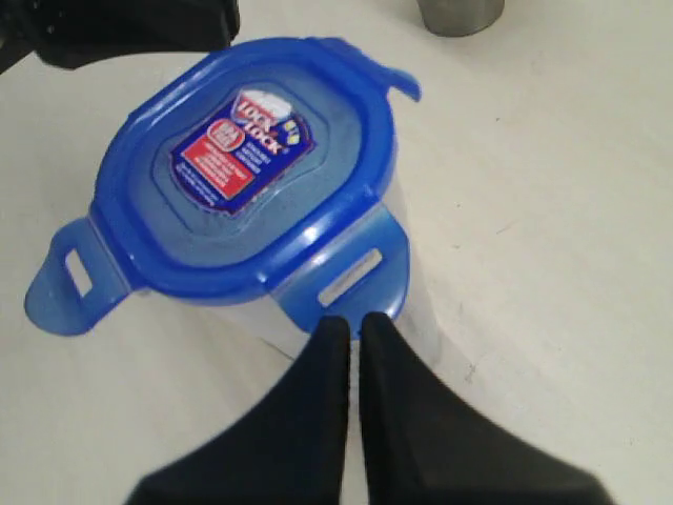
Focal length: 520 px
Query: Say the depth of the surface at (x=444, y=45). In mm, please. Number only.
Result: 386
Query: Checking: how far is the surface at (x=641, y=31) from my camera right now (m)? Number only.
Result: 0.345
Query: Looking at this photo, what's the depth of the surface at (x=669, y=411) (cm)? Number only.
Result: 23.9
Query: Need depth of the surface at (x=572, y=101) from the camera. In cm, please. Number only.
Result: 33.2
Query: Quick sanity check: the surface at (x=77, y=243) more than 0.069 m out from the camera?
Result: Yes.
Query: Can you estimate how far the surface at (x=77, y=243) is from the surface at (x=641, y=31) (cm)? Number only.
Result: 36.6
